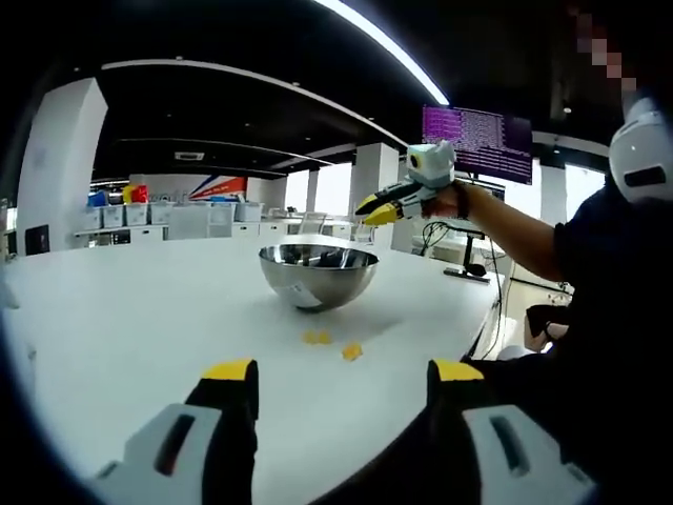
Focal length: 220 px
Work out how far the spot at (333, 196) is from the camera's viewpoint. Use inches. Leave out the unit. 221.5
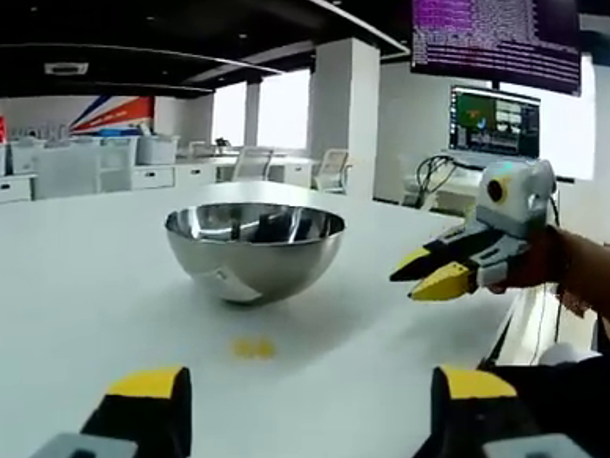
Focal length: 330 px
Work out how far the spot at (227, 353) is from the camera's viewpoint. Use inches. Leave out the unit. 10.4
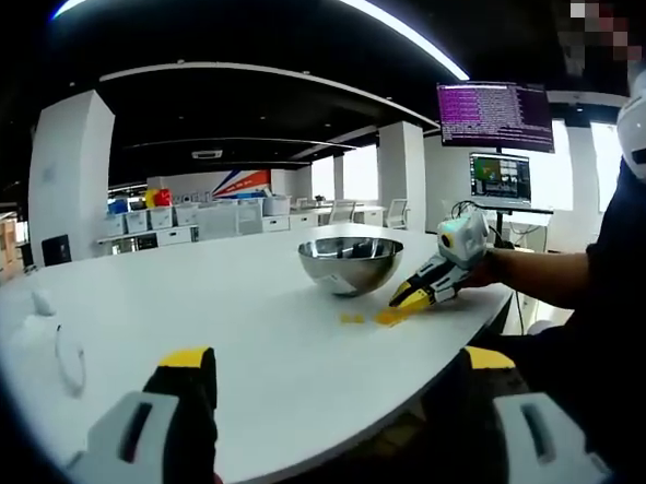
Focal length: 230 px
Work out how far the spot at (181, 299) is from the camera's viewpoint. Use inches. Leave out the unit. 15.8
